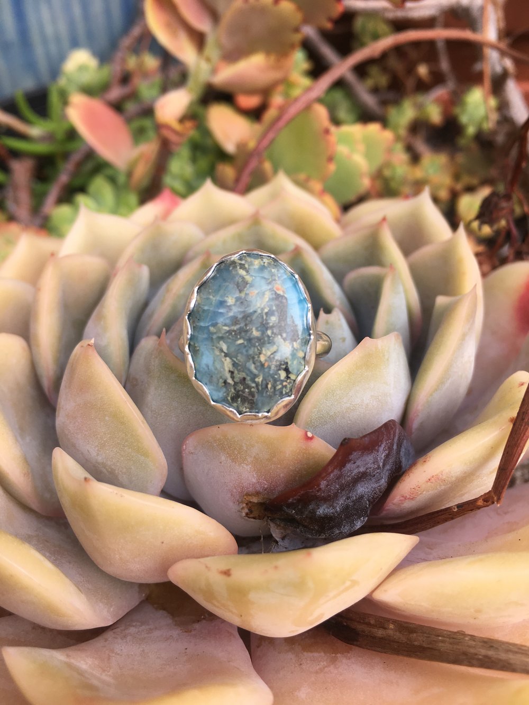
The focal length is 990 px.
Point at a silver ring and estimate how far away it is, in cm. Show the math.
Pixel: (251, 336)
Opposite edges: (247, 249), (255, 420)
Size in pixels = √((255 − 247)² + (420 − 249)²) = 171 px
Physical size ≈ 2.5 cm
Depth = focal length × physical size ÷ size in pixels = 990 × 2.5 ÷ 171 = 14.5 cm
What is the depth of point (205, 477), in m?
0.148
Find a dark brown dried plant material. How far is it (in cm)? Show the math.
Pixel: (345, 486)
Opposite edges: (283, 529), (407, 438)
Size in pixels = √((407 − 283)² + (529 − 438)²) = 154 px
Physical size ≈ 2.2 cm
Depth = focal length × physical size ÷ size in pixels = 990 × 2.2 ÷ 154 = 14.1 cm
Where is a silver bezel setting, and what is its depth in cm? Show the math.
Pixel: (301, 376)
Opposite edges: (230, 253), (267, 421)
Size in pixels = √((267 − 230)² + (421 − 253)²) = 172 px
Physical size ≈ 2.5 cm
Depth = focal length × physical size ÷ size in pixels = 990 × 2.5 ÷ 172 = 14.4 cm
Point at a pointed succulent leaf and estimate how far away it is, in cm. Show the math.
Pixel: (291, 582)
Opposite edges: (179, 586), (416, 542)
Size in pixels = √((416 − 179)² + (586 − 542)²) = 241 px
Physical size ≈ 3.2 cm
Depth = focal length × physical size ÷ size in pixels = 990 × 3.2 ÷ 241 = 13.1 cm
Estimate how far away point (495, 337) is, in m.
0.179
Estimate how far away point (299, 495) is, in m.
0.140
